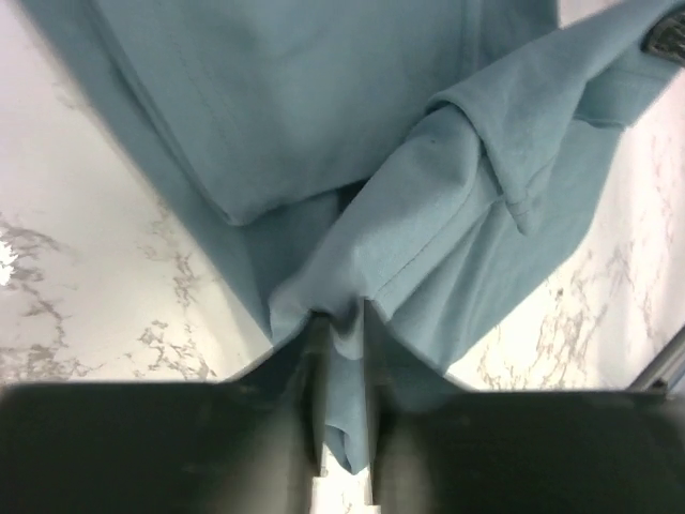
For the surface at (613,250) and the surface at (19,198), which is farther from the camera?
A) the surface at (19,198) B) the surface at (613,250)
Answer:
B
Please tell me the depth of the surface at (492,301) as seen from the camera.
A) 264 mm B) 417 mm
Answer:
A
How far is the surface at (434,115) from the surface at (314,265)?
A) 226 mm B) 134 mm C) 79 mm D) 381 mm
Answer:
C
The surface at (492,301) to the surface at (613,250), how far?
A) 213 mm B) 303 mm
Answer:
A
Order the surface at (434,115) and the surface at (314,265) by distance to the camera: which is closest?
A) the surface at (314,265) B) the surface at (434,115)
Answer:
A
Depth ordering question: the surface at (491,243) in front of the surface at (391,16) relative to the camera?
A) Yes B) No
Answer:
B
